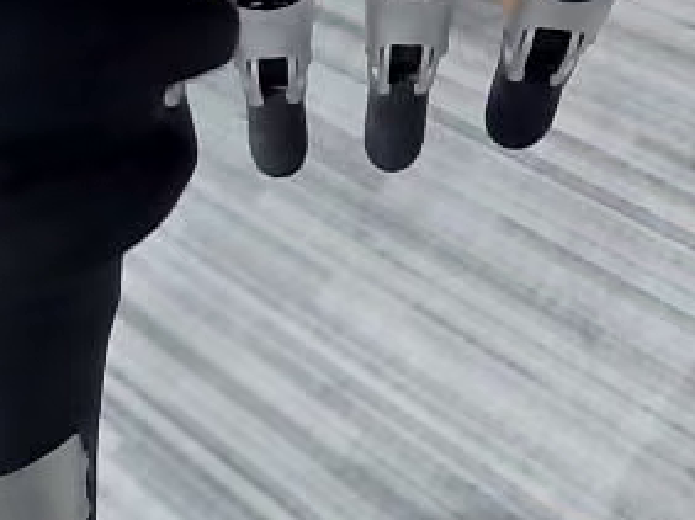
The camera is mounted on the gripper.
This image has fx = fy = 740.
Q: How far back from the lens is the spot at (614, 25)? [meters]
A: Roughly 0.64 metres.
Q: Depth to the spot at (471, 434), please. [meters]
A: Roughly 0.58 metres.
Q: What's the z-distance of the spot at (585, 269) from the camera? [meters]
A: Roughly 0.59 metres.
